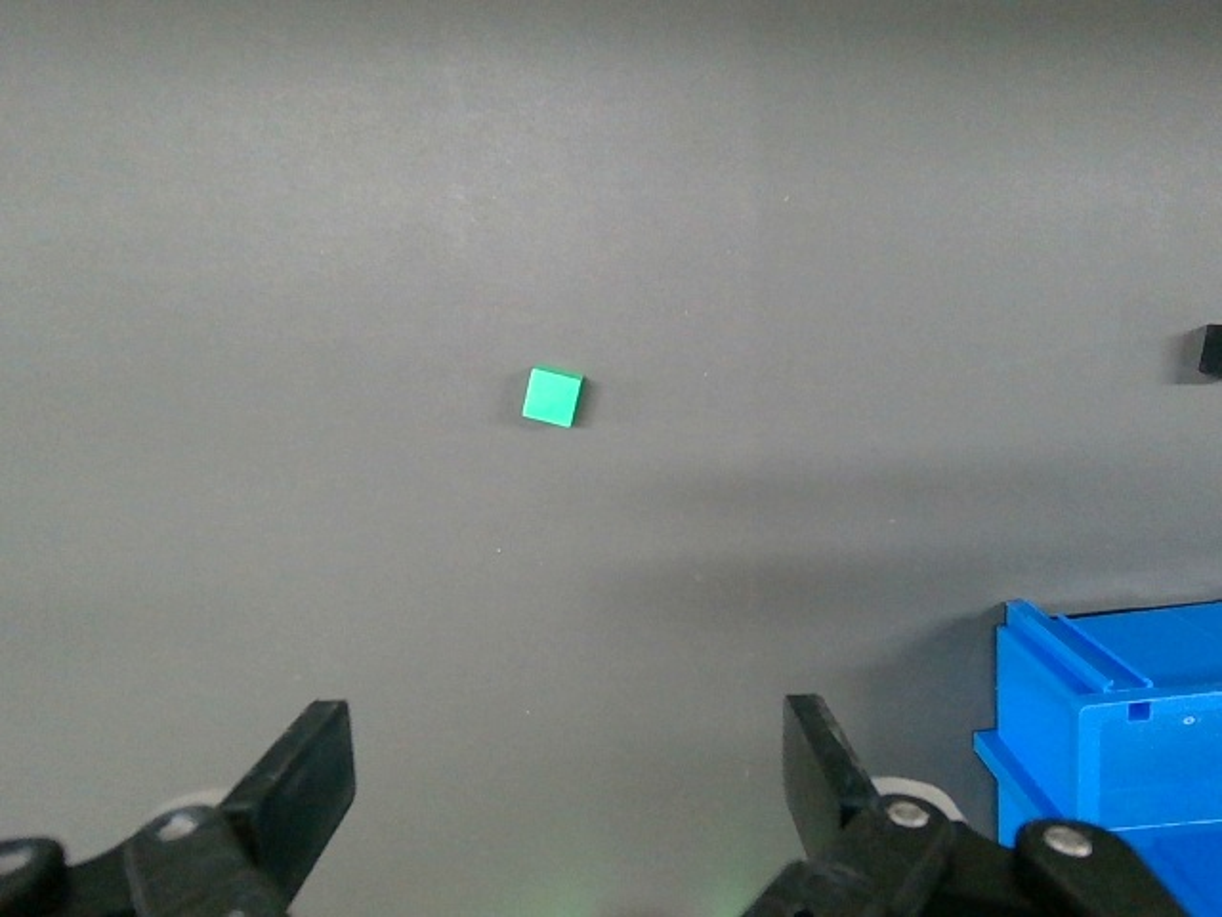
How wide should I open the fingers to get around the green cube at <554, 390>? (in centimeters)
around 3.6 centimeters
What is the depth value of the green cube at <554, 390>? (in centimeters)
around 53.1 centimeters
